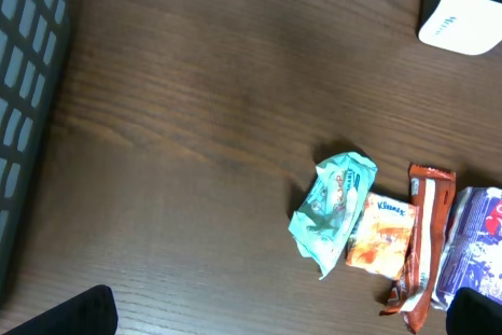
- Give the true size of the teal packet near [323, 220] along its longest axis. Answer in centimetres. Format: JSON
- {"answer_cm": 11.0}
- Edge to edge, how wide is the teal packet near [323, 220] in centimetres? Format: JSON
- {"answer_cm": 5.1}
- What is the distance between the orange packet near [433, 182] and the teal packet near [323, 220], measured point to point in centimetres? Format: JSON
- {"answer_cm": 12.9}
